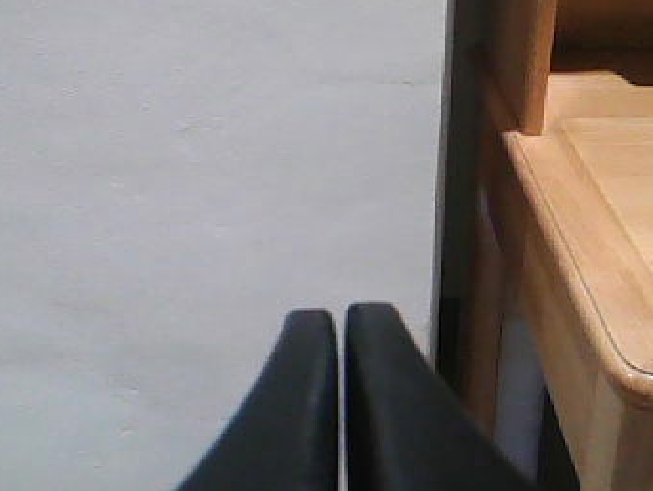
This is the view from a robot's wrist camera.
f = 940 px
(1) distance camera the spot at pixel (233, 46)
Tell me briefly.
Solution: The spot at pixel (233, 46) sits 71.5cm from the camera.
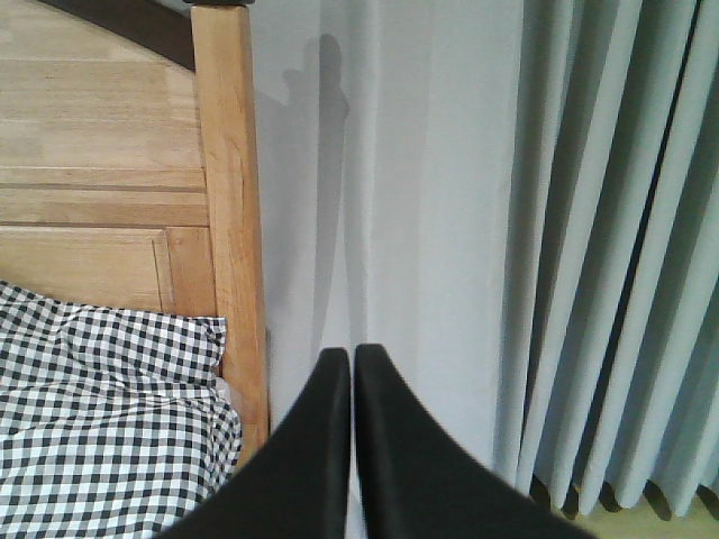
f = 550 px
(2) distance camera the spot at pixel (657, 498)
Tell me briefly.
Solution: The spot at pixel (657, 498) sits 129.1cm from the camera.
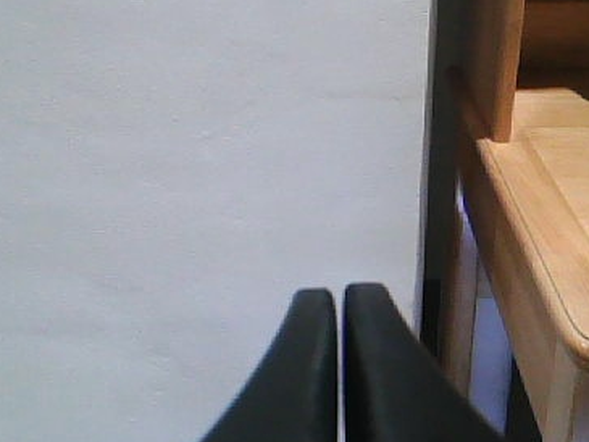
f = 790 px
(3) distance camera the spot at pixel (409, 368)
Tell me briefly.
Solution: The spot at pixel (409, 368) sits 9.3cm from the camera.
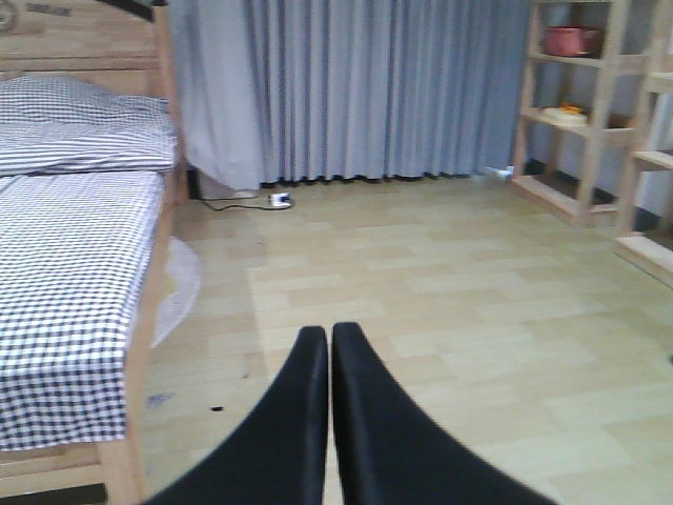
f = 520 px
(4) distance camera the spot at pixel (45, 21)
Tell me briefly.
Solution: The spot at pixel (45, 21) sits 248.9cm from the camera.
